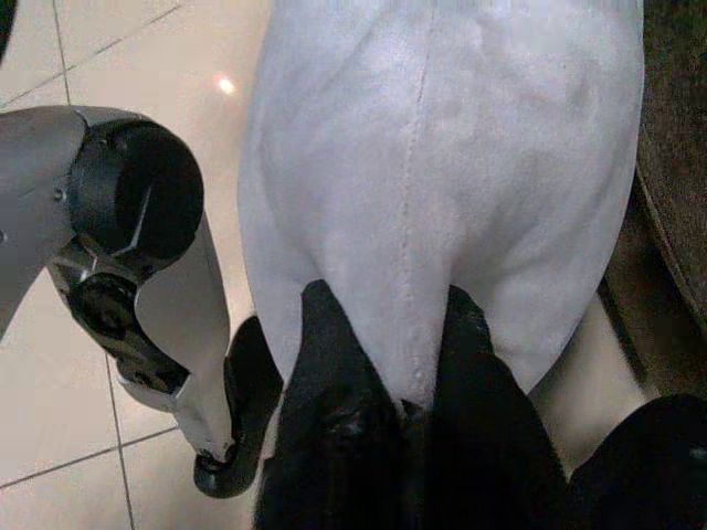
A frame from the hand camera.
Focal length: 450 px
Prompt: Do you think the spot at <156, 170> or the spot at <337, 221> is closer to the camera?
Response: the spot at <337, 221>

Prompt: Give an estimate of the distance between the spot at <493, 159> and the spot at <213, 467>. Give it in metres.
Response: 0.539 m

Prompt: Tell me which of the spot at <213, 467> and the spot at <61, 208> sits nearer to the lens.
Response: the spot at <61, 208>

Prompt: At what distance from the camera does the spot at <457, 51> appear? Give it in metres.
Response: 0.089 m

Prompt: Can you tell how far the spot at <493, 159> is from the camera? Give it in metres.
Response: 0.087 m

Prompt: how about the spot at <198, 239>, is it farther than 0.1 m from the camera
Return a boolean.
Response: true

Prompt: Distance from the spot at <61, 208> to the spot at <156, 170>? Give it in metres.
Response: 0.056 m

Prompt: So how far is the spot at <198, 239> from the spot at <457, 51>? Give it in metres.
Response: 0.270 m

